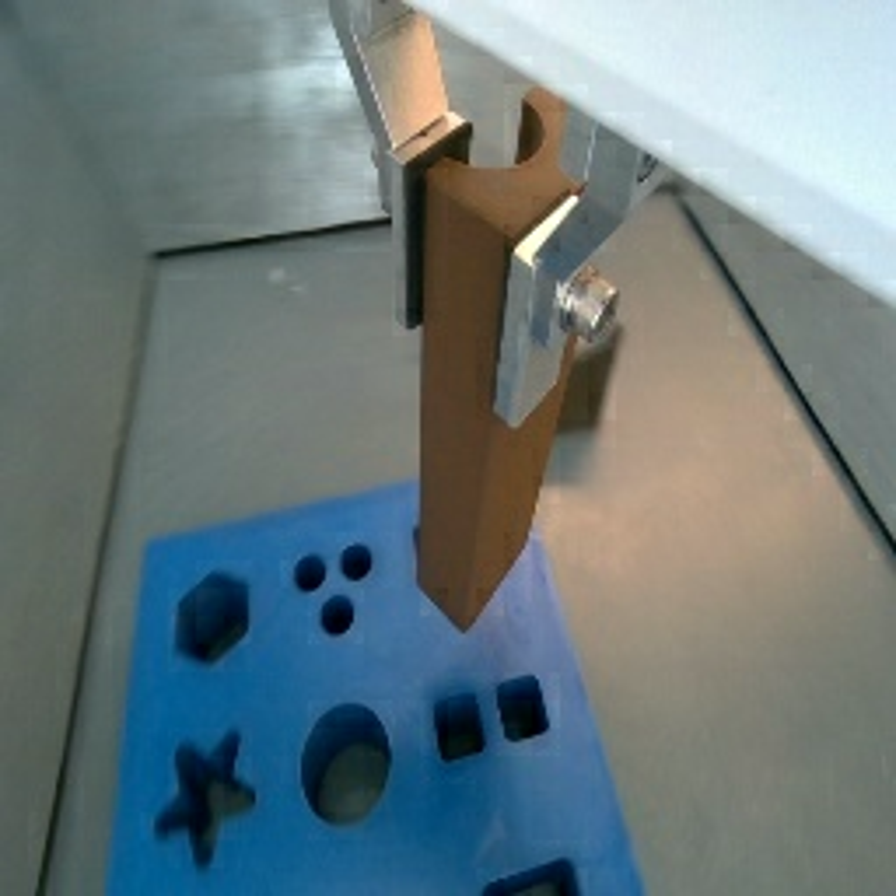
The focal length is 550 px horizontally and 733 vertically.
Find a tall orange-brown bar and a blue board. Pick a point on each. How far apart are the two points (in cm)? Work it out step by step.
Tall orange-brown bar: pixel (481, 477), depth ≈ 16.9 cm
Blue board: pixel (278, 645), depth ≈ 28.9 cm
Offset across the image ≈ 12.1 cm
Depth offset = 28.9 - 16.9 = 12.0 cm
Total distance = √(offset across the image² + depth offset²) = √(12.1² + 12.0²) = 17.0 cm
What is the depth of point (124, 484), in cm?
40.0
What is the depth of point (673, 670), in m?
0.333
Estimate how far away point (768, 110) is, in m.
0.066
